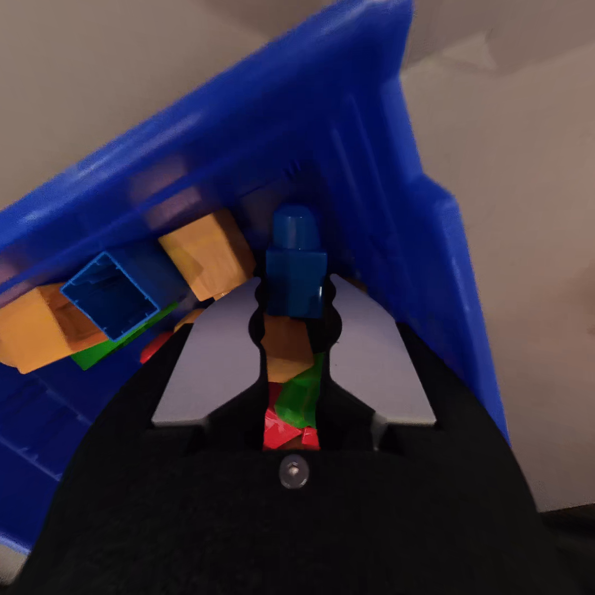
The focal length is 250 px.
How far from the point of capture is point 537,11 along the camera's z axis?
111mm

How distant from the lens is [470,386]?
0.248 feet

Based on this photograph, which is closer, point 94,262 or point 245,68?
point 245,68

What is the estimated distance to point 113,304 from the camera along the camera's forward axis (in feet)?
0.393

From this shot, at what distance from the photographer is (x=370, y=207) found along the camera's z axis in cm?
8.5

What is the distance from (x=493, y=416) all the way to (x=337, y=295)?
0.212ft

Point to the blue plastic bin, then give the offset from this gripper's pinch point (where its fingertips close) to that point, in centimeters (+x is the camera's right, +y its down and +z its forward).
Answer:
[370,161], offset (2.1, -2.8, -7.4)

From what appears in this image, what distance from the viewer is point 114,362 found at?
17.8 cm

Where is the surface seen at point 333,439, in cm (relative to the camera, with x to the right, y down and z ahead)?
(2.2, 8.7, 15.3)

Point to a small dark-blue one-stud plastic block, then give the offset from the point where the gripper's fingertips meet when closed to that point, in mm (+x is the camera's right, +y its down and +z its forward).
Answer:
(294, 283), offset (0, 2, -10)

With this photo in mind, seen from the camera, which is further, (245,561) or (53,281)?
(53,281)

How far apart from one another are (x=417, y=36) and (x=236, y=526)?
7.34 inches

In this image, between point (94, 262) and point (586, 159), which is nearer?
point (94, 262)

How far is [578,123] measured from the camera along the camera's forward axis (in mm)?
128

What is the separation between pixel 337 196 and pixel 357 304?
0.054 metres

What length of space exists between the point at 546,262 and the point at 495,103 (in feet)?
0.332

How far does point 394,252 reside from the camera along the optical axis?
83 mm

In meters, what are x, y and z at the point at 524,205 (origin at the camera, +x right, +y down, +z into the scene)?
(0.132, -0.053, 0.145)

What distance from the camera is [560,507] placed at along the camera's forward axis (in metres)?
0.276
